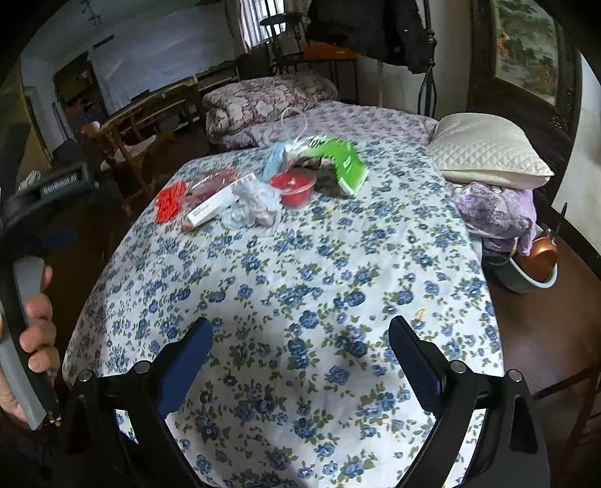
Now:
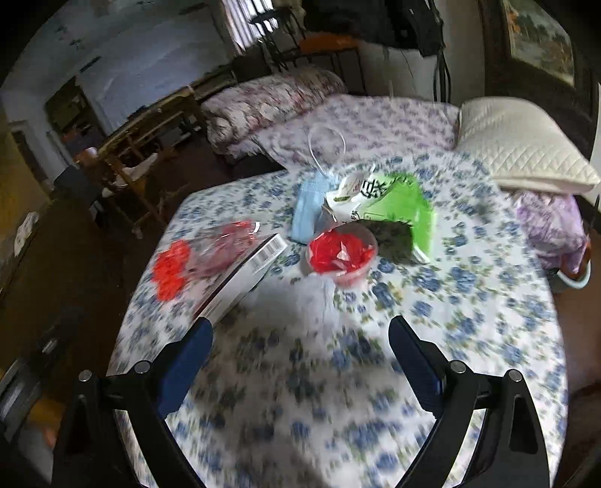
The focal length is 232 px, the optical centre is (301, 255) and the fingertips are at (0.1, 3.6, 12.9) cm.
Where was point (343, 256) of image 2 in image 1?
[291, 182]
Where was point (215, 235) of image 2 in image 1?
[207, 176]
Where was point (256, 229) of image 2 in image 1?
[238, 174]
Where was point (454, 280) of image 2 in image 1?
[374, 208]
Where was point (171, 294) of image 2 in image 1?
[167, 218]
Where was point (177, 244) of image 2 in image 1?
[177, 183]
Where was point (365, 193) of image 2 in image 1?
[310, 145]
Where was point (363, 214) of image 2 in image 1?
[304, 154]
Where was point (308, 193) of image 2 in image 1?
[276, 151]
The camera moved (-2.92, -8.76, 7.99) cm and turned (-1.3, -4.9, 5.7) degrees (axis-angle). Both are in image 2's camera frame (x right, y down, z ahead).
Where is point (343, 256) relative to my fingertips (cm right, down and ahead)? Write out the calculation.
In image 1: (291, 182)
Lens distortion: small
With the camera's turn undone = (291, 182) rotated by (1.3, 4.9, -5.7) degrees = (303, 177)
Parallax in y = 177 - 256 = -79 px
Pixels from centre = 177 - 255 = -78 px
Depth = (focal length * move down - pixels from centre * move ahead) / parallax = (232 * (-8.76) - (-78) * 7.99) / (-79) = (-2032.32 - (-623.22)) / (-79) = -1409.1 / (-79) = 17.8 cm
Right of the camera = (x - centre x) * depth / focal length = (343 - 301) * 17.8 / 232 = 3.2 cm
Down from the camera = (y - centre y) * depth / focal length = (256 - 255) * 17.8 / 232 = 0.1 cm
From the fingertips = (right, down, depth) - fingertips = (3.2, 0.1, 17.8) - (0.1, 3.6, 12.9) = (3.1, -3.5, 4.9) cm
Would closing now pinch that exact spot? no
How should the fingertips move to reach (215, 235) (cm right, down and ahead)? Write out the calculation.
In image 1: (207, 176)
Lens distortion: too large to triangulate
Depth: about 24.1 cm
Right of the camera: about -9.5 cm
Down from the camera: about -2.3 cm
From the fingertips = (right, down, depth) - fingertips = (-9.5, -2.3, 24.1) - (0.1, 3.6, 12.9) = (-9.6, -5.9, 11.2) cm
Would closing now pinch that exact spot? no
